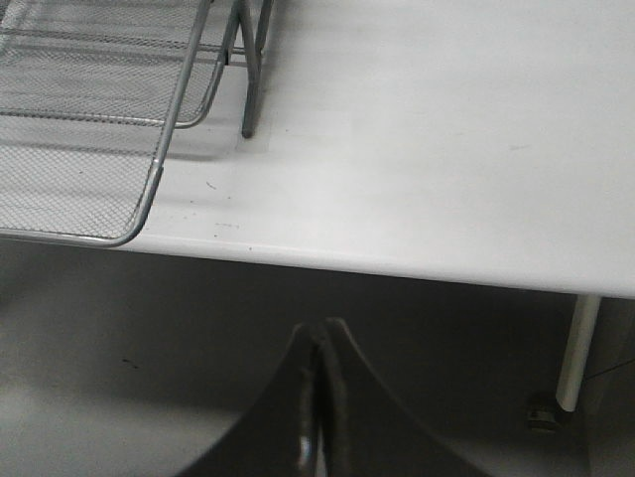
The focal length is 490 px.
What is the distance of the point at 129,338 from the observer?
3.749 ft

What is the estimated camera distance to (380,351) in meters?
1.08

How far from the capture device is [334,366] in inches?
3.52

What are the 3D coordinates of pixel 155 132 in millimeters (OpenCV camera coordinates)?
(-148, -88, 458)

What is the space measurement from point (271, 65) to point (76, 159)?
8.08 inches

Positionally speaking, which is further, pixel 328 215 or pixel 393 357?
pixel 393 357

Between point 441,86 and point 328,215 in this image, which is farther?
point 441,86

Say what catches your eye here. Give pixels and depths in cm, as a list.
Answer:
- table leg (575, 348): 82.0 cm

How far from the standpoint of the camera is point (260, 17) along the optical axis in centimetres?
50.2

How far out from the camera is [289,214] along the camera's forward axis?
417 mm

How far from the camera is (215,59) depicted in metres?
0.44

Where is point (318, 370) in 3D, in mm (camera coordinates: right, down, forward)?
(1, 26, 89)

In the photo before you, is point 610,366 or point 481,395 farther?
point 481,395

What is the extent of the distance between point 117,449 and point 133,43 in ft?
2.88

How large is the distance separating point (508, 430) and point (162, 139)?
0.98 m

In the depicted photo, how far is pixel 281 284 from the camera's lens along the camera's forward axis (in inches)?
45.97

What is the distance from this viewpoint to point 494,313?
1.11 m

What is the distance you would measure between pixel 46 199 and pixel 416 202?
322 mm
